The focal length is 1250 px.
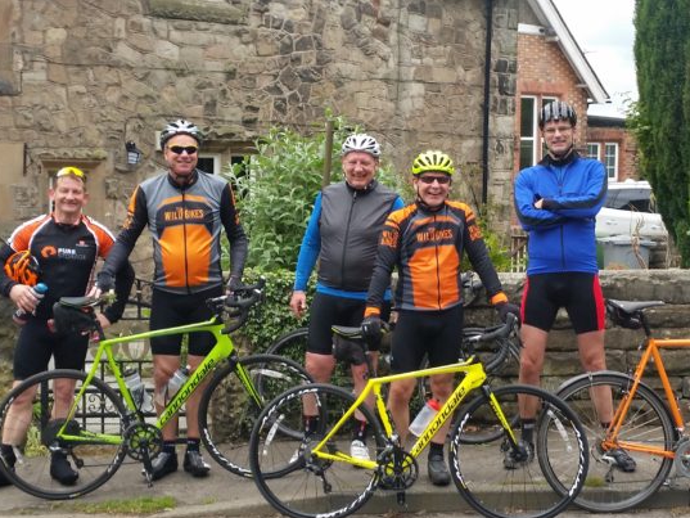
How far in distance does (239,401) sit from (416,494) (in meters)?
1.55

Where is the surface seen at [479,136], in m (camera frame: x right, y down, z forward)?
(2.03, -1.84, 18.63)

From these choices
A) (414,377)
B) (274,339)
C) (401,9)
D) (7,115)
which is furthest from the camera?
(401,9)

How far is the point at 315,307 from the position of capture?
24.0 ft

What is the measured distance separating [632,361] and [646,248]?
14.2m

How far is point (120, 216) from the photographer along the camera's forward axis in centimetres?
1561

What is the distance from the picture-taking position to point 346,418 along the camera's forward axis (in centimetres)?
669

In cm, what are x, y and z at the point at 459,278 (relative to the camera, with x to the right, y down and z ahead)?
(64, 11, 699)

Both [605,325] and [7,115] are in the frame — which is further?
[7,115]

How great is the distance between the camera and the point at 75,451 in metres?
7.25

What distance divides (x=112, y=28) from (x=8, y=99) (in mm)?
1520

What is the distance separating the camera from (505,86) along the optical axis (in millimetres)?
18734

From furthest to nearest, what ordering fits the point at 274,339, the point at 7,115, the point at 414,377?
the point at 7,115 > the point at 274,339 > the point at 414,377

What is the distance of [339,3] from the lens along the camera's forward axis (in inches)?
663

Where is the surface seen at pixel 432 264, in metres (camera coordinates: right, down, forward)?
(0.48, 0.03, 6.87)

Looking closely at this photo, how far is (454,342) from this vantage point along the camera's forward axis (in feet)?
22.8

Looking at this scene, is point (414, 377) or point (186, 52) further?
point (186, 52)

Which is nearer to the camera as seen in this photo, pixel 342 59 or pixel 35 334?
pixel 35 334

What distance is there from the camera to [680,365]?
8277mm

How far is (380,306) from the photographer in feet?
22.8

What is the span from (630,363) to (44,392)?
3784mm

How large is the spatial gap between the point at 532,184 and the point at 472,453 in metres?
1.60

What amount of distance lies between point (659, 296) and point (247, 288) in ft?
9.37
